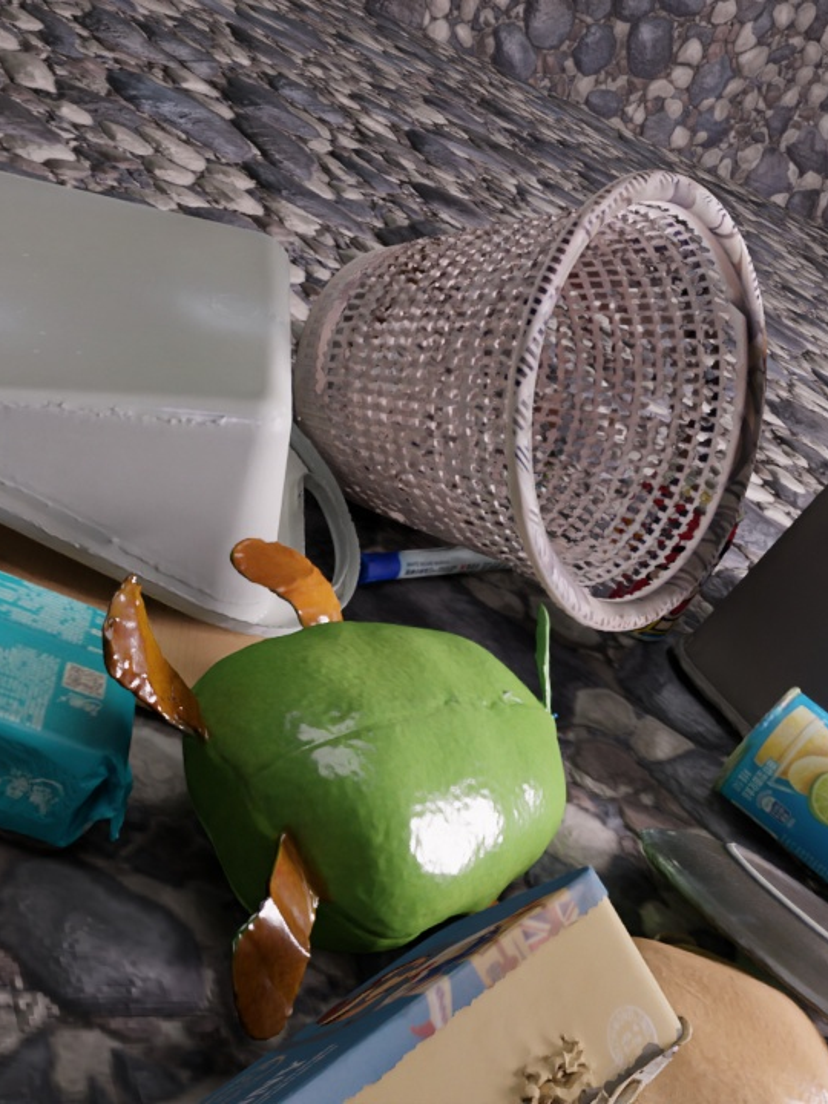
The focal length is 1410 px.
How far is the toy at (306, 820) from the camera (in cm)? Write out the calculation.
Opposite edges: (243, 539), (398, 947)
Actual size: about 16.3 cm
Size in pixels = sqrt((398 - 243)^2 + (947 - 539)^2) = 436 px
Depth = focal length * actual size / size in pixels = 1410 * 16.3 / 436 = 52.7 cm
